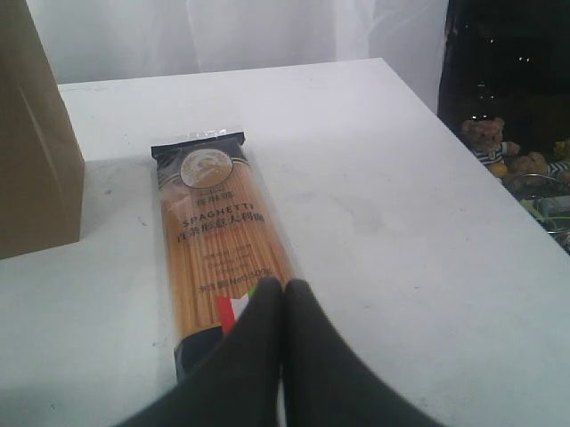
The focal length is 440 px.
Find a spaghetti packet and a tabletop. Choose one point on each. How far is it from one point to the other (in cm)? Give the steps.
Spaghetti packet: at (218, 241), depth ~ 33.5 cm
Tabletop: at (374, 178), depth ~ 44.5 cm
Gap in the image plane ~ 15.1 cm
Depth gap = 44.5 - 33.5 = 11.0 cm
Total distance = sqrt(gap in the image plane**2 + depth gap**2) = sqrt(15.1**2 + 11.0**2) = 18.7 cm
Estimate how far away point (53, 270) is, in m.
0.36
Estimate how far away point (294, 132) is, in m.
0.53
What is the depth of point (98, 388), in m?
0.28
